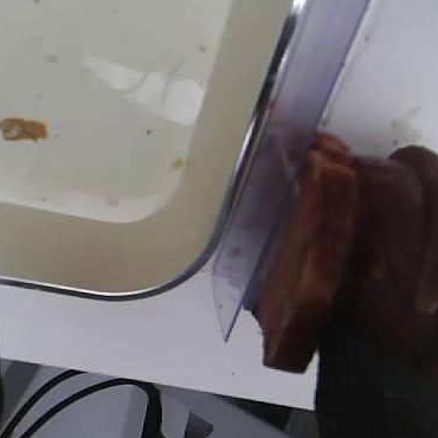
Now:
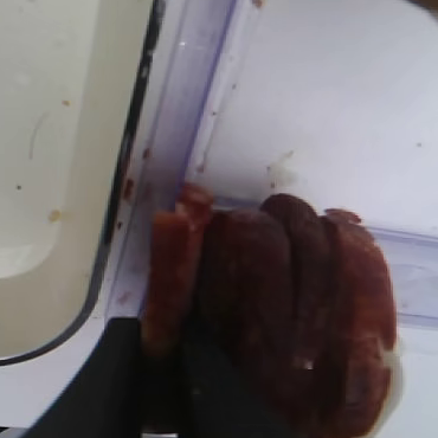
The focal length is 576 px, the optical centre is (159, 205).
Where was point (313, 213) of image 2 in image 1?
out of view
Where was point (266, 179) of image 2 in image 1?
[390, 135]
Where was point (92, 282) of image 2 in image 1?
[219, 222]
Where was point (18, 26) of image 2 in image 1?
out of view
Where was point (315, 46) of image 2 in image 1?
out of view
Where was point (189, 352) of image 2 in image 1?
on the gripper
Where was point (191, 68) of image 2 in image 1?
[327, 17]
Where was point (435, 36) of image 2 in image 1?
out of view
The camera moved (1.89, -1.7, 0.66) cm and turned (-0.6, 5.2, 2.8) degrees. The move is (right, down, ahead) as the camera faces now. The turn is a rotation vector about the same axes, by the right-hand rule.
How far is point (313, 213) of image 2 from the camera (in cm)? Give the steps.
Same point in image 1: out of view, so can't triangulate
Estimated depth ≈ 13.7 cm
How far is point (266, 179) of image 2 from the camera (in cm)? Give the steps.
Same point in image 1: (390, 135)
Lens distortion: small
Corrected for the turn = (390, 135) rotated by (0.6, -5.2, -2.8) degrees = (328, 122)
Parallax in x = 328 - 266 = 62 px
Pixels from centre = 328 - 159 = 169 px
Depth = (focal length · move right - pixels from centre · move ahead) / parallax = (576 · 1.89 - 169 · 0.66) / 62 = (1088.64 - 111.54) / 62 = 977.1 / 62 = 15.8 cm
